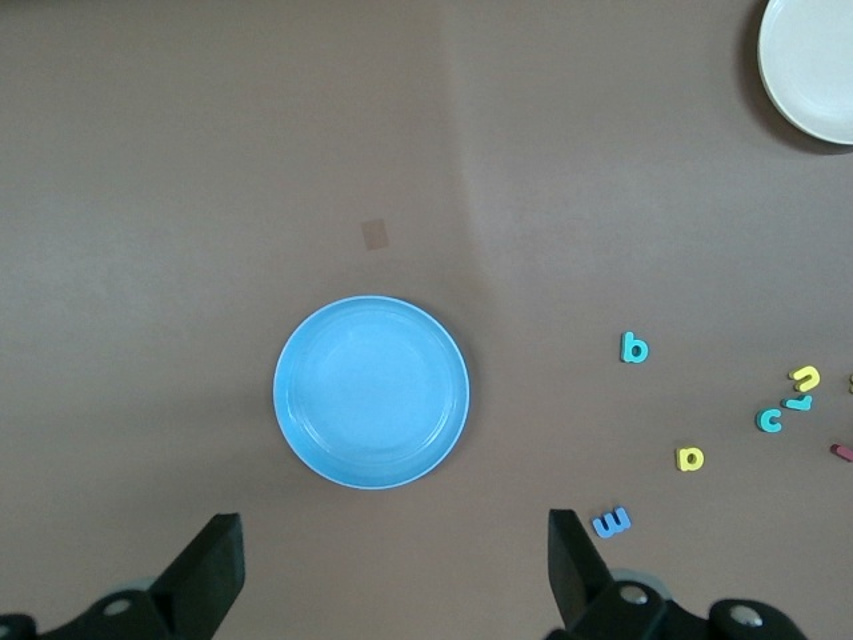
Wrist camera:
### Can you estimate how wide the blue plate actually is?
7.8 in

